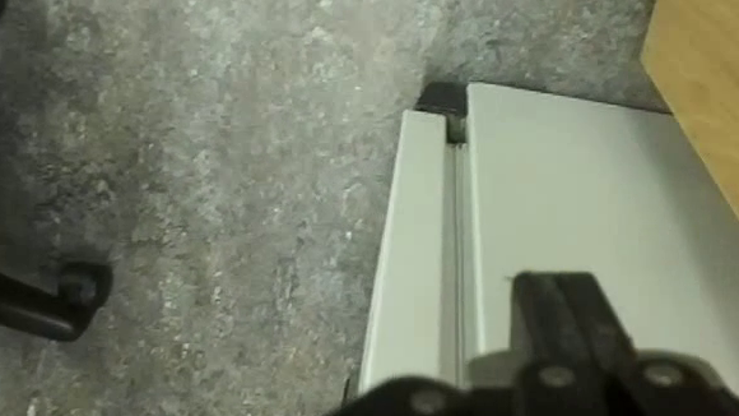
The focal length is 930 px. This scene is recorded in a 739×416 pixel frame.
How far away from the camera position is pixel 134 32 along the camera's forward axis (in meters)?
0.961

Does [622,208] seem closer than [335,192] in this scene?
Yes

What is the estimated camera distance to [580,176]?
0.706m

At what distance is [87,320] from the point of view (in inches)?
39.63

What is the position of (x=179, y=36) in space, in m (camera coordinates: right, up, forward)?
(-0.195, 0.175, 0.957)

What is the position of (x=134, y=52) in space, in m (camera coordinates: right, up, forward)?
(-0.243, 0.160, 0.968)

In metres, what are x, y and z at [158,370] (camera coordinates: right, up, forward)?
(-0.249, -0.192, 1.101)

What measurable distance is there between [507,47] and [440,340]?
0.529 meters

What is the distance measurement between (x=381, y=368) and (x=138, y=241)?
2.147 feet

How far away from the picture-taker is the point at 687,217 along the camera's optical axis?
0.654 meters

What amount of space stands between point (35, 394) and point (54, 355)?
0.225 feet

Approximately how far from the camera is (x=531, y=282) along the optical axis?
0.533 ft

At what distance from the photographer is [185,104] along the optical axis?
0.979m

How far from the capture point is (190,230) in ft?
3.368

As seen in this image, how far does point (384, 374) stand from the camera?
43.4 centimetres

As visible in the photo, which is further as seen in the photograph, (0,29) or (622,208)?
(0,29)

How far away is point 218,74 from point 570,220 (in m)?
0.471

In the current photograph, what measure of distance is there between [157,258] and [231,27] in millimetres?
274

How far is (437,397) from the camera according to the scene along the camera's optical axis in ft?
0.394

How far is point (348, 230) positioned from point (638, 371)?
0.884 meters
